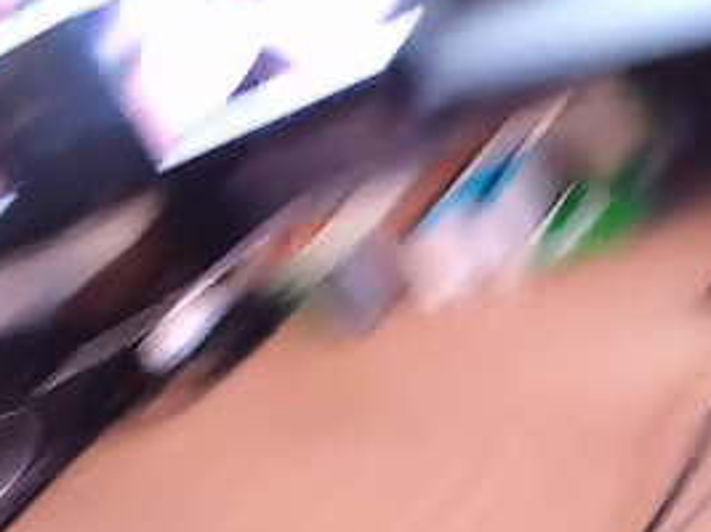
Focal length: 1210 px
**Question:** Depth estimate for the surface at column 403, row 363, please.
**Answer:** 74.6 cm

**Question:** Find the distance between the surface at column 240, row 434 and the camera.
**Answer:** 77.7 cm

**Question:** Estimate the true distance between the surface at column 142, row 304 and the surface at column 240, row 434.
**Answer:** 36.6 cm

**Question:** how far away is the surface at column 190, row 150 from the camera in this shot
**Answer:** 88.9 cm

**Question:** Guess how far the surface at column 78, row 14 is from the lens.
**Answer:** 86.7 cm

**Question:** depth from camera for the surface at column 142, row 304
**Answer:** 111.5 cm

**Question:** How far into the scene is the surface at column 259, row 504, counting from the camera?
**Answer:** 67.3 cm

